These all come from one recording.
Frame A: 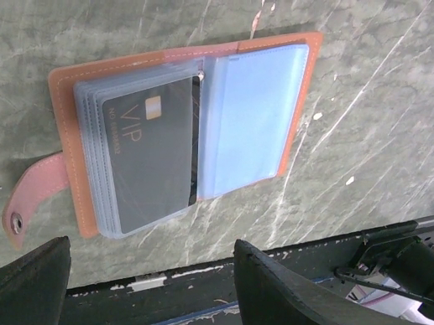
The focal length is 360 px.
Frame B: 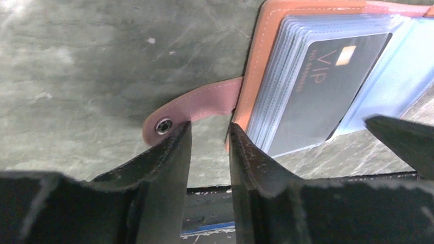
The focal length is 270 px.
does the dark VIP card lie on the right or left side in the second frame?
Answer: right
